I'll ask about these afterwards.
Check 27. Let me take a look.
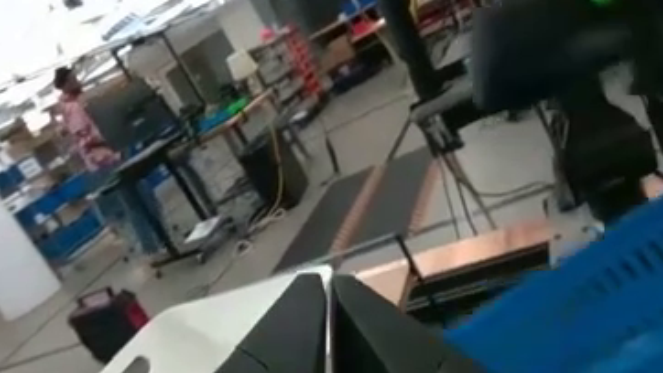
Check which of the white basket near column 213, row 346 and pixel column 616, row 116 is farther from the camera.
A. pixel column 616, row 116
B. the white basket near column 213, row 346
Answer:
A. pixel column 616, row 116
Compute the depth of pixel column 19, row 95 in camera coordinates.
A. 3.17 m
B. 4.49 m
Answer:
B. 4.49 m
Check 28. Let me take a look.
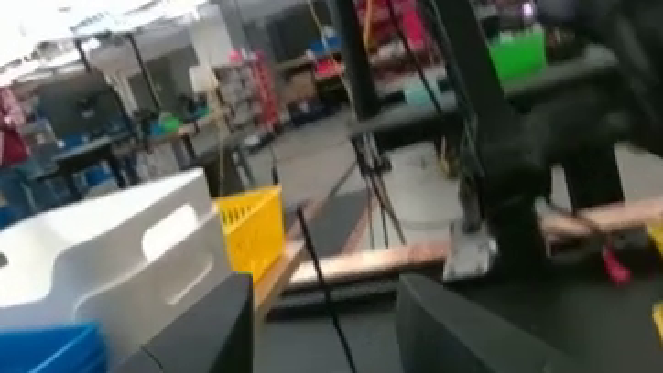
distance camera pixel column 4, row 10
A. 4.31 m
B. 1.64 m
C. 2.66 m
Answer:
A. 4.31 m
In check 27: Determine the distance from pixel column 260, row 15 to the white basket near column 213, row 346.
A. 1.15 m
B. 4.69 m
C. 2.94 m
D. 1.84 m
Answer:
B. 4.69 m
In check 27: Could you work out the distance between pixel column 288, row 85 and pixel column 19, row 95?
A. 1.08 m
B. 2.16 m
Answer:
B. 2.16 m
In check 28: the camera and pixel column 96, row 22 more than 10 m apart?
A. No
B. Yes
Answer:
A. No
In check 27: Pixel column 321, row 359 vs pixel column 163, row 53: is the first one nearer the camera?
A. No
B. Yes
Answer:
B. Yes
